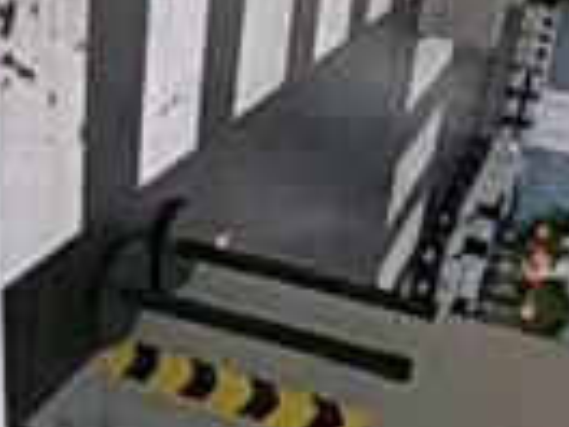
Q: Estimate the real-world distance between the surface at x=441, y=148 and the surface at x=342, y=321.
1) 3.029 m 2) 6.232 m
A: 2)
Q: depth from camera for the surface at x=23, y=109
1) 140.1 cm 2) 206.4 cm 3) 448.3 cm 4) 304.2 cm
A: 2)
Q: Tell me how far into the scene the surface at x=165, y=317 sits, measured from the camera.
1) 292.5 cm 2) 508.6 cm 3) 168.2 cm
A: 1)
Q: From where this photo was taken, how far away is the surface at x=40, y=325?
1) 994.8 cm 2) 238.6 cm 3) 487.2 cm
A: 2)
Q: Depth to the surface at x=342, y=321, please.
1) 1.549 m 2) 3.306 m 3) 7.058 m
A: 2)
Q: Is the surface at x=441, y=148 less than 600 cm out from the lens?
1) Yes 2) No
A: 2)
